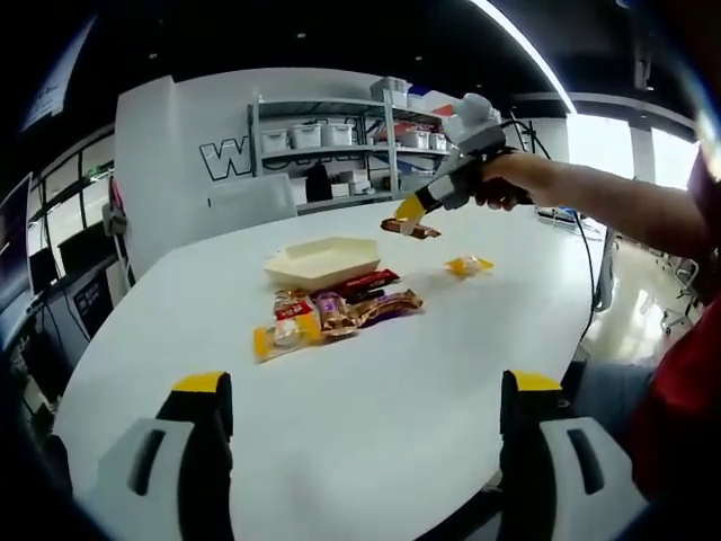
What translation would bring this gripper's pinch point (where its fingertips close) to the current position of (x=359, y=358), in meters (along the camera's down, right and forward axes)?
(0.034, -0.002, 0.093)

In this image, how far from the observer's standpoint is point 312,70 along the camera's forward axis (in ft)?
7.278

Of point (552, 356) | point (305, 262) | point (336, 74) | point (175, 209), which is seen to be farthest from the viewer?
point (336, 74)

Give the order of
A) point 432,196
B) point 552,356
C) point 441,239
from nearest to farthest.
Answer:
point 552,356, point 432,196, point 441,239

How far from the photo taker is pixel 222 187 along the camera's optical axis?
100.0 cm

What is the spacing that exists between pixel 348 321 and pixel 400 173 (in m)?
3.035

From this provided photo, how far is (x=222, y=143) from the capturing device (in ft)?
6.634

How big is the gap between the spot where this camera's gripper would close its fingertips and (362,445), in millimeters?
69

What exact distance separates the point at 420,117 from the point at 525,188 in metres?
3.405

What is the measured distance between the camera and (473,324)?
24.5 centimetres

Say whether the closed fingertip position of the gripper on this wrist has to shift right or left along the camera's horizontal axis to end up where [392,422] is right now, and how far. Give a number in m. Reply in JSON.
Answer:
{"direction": "right", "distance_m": 0.023}

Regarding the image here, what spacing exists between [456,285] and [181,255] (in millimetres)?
933

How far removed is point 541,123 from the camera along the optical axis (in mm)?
3481

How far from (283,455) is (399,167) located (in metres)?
3.331

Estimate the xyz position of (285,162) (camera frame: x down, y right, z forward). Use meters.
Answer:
(-1.260, -0.930, 2.487)

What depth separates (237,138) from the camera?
209.5 centimetres

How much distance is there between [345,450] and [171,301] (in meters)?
0.437

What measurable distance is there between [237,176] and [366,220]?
2.154 meters

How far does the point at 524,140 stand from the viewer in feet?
4.721

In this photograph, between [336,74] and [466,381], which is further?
[336,74]

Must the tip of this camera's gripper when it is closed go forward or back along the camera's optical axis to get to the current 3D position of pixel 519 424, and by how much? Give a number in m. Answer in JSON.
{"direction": "back", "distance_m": 0.067}

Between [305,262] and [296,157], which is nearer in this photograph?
[305,262]

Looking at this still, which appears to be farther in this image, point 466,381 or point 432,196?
point 432,196

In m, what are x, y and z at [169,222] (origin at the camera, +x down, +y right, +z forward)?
(-0.499, -2.045, 1.833)

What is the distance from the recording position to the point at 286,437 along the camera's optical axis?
0.444 ft

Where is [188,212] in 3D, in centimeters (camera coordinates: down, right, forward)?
(-61.9, -188.7, 198.5)

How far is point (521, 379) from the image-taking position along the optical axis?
0.271ft
